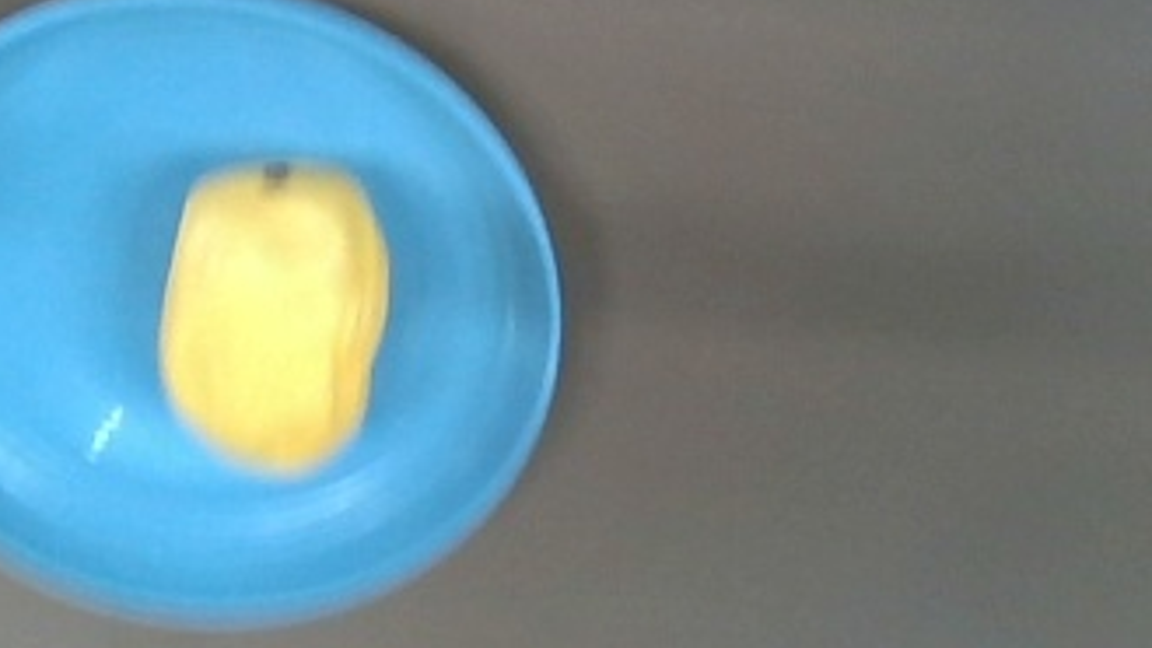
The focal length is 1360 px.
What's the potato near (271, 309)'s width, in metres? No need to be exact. 0.06 m or so.
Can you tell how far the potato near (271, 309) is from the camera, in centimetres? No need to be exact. Looks like 35 cm.
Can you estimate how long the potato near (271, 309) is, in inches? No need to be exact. My estimate is 3 in.
